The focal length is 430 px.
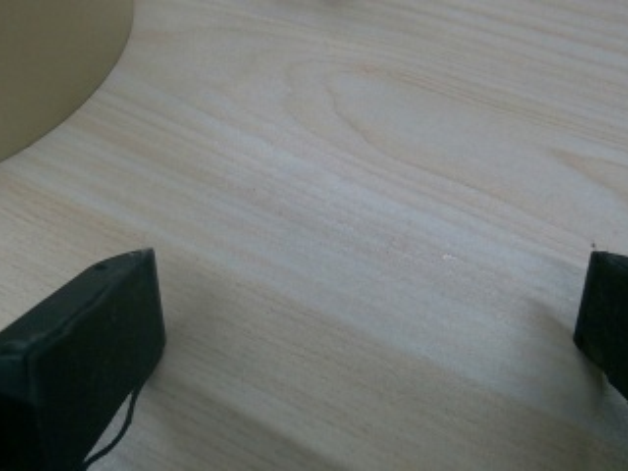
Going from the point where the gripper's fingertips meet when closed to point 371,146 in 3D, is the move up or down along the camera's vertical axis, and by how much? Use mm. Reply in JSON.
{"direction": "up", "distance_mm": 34}

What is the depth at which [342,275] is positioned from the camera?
10.5 cm

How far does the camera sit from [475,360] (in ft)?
0.310

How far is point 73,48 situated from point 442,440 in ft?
0.462

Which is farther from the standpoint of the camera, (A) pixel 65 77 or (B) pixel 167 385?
(A) pixel 65 77

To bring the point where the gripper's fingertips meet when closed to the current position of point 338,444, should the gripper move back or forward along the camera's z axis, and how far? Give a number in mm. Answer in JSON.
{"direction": "back", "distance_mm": 24}

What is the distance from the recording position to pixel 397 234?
109mm

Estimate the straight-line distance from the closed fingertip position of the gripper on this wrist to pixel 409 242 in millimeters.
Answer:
14

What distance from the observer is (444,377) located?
0.093m

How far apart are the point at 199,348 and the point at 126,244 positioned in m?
0.034

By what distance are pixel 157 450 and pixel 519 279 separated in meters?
0.090

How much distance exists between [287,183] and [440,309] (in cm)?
5.2

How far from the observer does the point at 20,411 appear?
0.175 feet

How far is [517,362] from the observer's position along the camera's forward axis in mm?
94

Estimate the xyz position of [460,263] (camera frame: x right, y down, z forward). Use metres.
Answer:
(0.037, 0.007, 0.105)

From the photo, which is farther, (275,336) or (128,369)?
(275,336)

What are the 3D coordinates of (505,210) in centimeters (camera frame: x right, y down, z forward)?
(5.1, -0.7, 11.2)

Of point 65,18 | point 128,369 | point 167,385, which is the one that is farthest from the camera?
point 65,18

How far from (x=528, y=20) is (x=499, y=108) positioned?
45mm

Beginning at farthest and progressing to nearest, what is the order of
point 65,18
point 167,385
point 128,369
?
point 65,18 → point 167,385 → point 128,369

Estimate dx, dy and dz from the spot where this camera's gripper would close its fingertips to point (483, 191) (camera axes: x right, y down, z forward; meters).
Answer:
(0.034, -0.021, 0.003)

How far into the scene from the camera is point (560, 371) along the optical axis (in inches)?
3.65

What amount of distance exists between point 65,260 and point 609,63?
0.568 ft

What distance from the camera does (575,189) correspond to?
114 millimetres

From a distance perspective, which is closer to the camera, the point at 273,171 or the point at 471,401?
the point at 471,401

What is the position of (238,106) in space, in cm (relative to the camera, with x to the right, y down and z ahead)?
(-2.3, -3.9, 13.1)

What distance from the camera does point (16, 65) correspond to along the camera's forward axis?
113 millimetres
